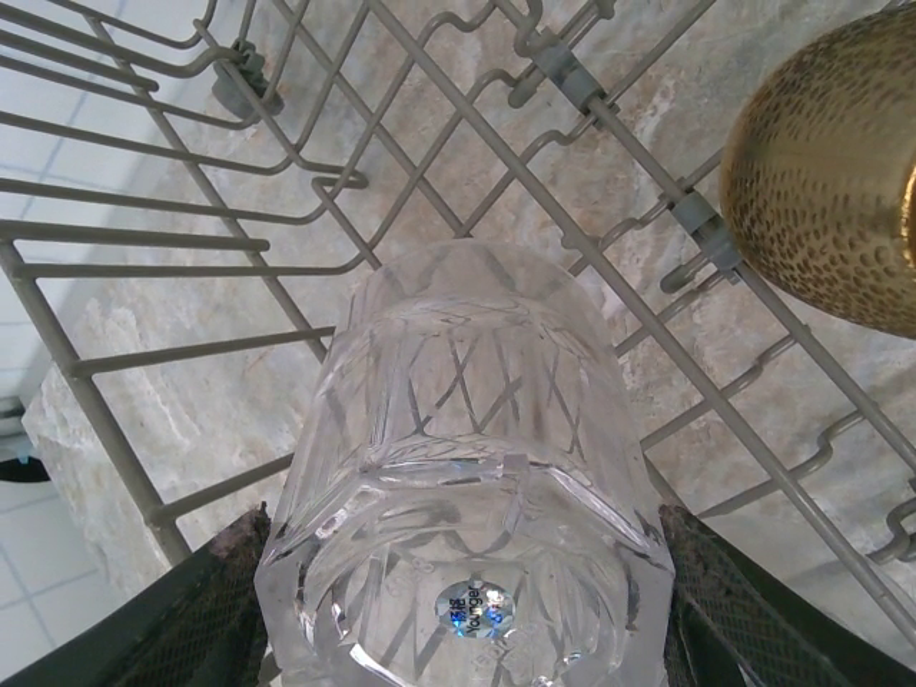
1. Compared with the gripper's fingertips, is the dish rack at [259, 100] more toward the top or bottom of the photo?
top
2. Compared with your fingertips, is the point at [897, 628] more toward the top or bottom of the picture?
bottom
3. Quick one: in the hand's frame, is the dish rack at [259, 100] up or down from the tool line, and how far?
up 5.4 cm
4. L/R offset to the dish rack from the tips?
left 9.9 cm
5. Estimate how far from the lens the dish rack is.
27.5 cm
